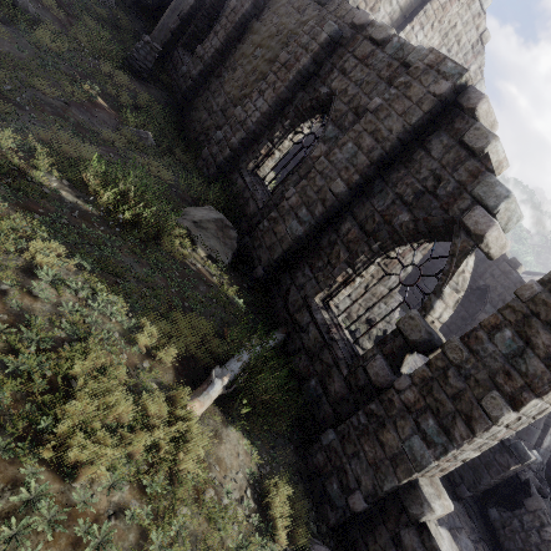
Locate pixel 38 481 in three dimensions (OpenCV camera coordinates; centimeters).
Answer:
(-213, 188, 366)

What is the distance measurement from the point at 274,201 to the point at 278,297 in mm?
2750

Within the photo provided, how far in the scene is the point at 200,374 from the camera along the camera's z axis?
615 centimetres

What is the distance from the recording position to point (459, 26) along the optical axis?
17743 mm

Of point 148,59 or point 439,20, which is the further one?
point 439,20

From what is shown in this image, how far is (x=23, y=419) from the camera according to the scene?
12.7 feet

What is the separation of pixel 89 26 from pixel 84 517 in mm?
16699

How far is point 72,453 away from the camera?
149 inches

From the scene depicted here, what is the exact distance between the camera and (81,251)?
604cm

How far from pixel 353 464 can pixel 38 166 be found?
23.4 ft

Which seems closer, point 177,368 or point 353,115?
point 177,368

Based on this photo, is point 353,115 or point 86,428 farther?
point 353,115

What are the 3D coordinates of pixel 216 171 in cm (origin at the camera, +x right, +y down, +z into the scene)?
(-171, -306, 1259)

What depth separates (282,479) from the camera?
591 cm

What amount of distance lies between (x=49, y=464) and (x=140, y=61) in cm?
1491

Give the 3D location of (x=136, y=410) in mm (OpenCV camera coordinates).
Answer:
(-1631, 1627, 4777)

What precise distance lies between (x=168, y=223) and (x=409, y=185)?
4902 mm

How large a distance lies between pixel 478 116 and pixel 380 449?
6.30 metres

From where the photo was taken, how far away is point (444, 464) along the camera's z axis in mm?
5687

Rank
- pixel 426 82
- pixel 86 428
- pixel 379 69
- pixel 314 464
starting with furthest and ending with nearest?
1. pixel 379 69
2. pixel 426 82
3. pixel 314 464
4. pixel 86 428

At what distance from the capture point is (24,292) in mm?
4981

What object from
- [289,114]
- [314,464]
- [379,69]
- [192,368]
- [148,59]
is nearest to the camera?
[192,368]

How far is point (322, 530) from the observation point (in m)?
6.00
